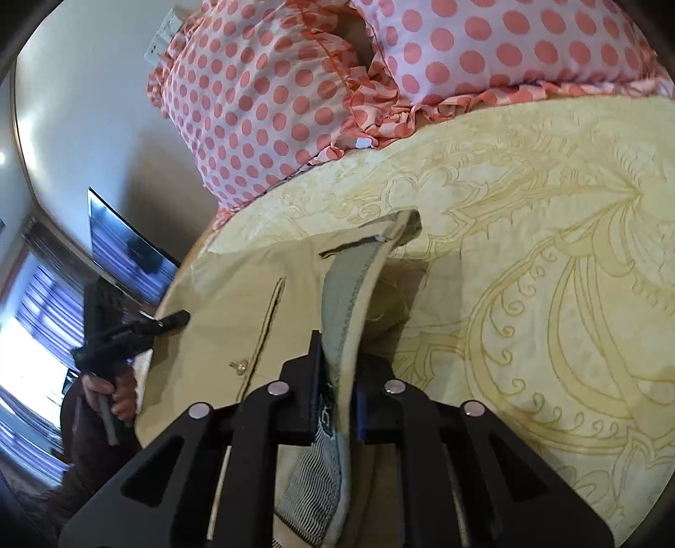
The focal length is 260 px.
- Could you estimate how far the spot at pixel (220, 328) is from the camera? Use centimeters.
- The spot at pixel (220, 328) sits about 22.3 cm away.
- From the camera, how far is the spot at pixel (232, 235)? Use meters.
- Depth: 0.438 m.
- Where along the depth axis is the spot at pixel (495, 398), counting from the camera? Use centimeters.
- 8.0 cm or so.
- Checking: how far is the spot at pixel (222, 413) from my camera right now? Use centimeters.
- Roughly 6.9 cm from the viewpoint.
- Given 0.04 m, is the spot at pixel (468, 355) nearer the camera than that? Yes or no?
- no
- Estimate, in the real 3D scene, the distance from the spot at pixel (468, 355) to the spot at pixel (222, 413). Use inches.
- About 3.9 in.
